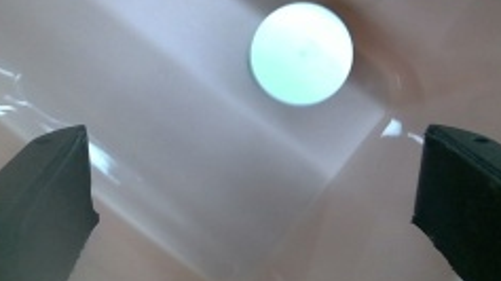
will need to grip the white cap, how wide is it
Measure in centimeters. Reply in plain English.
Around 3.9 cm across.
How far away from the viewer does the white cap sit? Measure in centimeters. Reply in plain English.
About 17.9 cm.
